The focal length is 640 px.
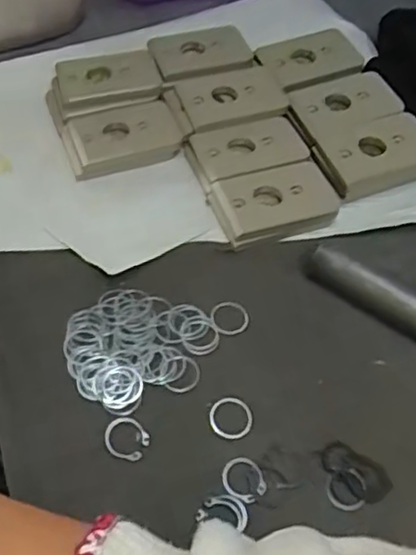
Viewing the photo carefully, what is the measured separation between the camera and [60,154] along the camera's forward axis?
1.528 feet

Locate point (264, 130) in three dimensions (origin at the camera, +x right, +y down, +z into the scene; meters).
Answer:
(0.041, -0.107, 0.468)

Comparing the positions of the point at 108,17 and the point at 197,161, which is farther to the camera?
the point at 108,17

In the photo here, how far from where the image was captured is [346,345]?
1.274 feet

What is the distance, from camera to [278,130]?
0.468 m

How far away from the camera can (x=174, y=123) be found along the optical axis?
47.3cm

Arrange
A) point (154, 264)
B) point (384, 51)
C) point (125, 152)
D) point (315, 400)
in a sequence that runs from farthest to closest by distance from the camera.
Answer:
point (384, 51), point (125, 152), point (154, 264), point (315, 400)

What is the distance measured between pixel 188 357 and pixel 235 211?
0.108 m

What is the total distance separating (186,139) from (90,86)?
0.086 m

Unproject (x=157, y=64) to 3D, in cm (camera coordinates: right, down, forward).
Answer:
(-4.1, -17.2, 51.0)

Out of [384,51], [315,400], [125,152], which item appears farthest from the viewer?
[384,51]

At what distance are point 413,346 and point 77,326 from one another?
0.667ft

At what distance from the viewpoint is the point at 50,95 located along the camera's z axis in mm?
495

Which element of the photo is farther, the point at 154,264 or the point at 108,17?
the point at 108,17

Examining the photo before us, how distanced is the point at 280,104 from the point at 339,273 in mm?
156

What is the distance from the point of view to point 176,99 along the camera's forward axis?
484 millimetres

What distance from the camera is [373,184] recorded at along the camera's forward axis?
0.452m

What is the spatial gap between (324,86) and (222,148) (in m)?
0.101

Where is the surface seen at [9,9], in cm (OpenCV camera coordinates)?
(-19.6, -26.5, 61.6)

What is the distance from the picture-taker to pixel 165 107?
1.583ft

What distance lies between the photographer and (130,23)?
55.4cm

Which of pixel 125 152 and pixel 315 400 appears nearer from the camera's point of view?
pixel 315 400

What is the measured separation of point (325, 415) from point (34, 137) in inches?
11.50
